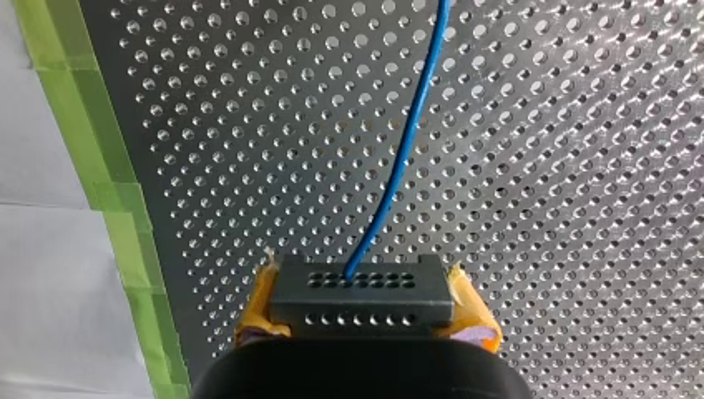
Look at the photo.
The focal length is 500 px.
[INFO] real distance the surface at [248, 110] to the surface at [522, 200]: 0.222 m
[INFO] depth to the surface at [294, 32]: 0.345 m
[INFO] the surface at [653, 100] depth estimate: 0.347 m
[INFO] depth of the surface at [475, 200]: 0.396 m
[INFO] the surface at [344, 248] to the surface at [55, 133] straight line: 0.249 m
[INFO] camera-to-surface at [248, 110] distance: 0.376 m
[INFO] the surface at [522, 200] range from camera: 0.392 m
